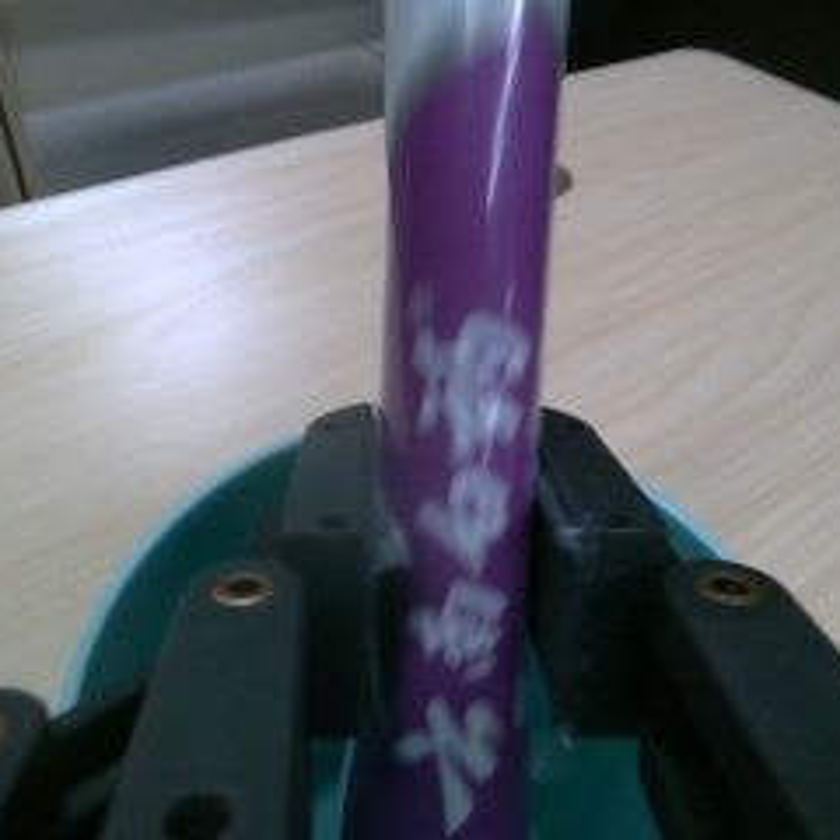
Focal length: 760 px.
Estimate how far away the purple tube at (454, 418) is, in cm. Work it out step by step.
Actual span ≈ 1.7 cm
Edge pixels: (384, 415), (538, 423)
Apparent span = sqrt((538 - 384)^2 + (423 - 415)^2) = 154 px
Distance = focal length * actual span / apparent span = 760 * 1.7 / 154 = 8.4 cm
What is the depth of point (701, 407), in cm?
26.9
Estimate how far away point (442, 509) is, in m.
0.08
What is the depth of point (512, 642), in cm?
8.4
